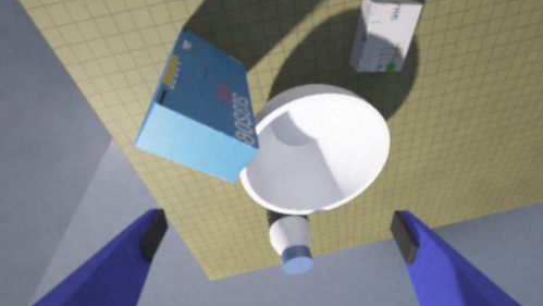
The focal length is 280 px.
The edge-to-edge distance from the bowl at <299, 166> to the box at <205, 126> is 1.4 cm.
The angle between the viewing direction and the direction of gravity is 39°.
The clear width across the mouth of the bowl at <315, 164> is 12.0 cm.
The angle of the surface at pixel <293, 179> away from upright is 28°.
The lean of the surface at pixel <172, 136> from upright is 90°.
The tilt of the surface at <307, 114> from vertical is 90°.
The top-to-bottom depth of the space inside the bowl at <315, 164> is 6.5 cm.
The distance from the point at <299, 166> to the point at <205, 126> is 17.7 cm.
